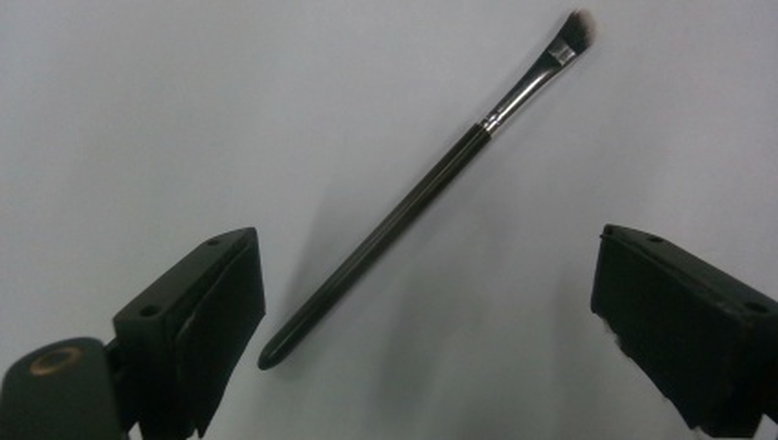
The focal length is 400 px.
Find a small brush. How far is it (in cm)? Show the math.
Pixel: (422, 187)
Opposite edges: (266, 369), (585, 24)
Span in pixels = √((585 - 266)² + (369 - 24)²) = 470 px
Actual span ≈ 15.4 cm
Distance from the camera = focal length · actual span / span in pixels = 400 · 15.4 / 470 = 13.1 cm
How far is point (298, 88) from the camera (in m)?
0.13
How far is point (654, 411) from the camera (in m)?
0.13
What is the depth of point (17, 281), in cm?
13.1
